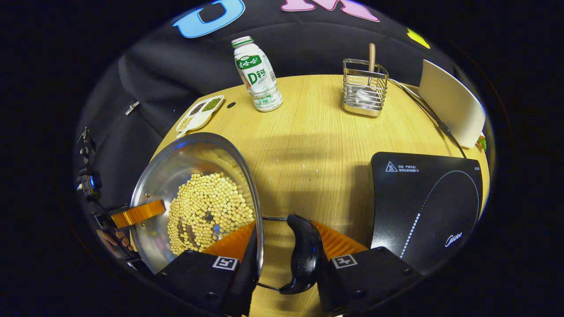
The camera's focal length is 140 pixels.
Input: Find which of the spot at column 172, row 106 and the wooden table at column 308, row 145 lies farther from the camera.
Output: the spot at column 172, row 106
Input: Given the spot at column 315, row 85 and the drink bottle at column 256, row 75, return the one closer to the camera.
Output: the drink bottle at column 256, row 75
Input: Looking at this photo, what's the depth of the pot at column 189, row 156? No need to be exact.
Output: about 20 centimetres
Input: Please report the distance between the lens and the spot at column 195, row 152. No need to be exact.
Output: about 19 centimetres
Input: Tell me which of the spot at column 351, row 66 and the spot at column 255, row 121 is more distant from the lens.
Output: the spot at column 351, row 66
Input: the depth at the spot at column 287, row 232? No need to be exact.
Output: about 15 centimetres
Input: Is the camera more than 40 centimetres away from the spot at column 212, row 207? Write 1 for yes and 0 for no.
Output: 0
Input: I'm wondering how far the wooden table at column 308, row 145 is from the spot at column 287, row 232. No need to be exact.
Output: about 14 centimetres
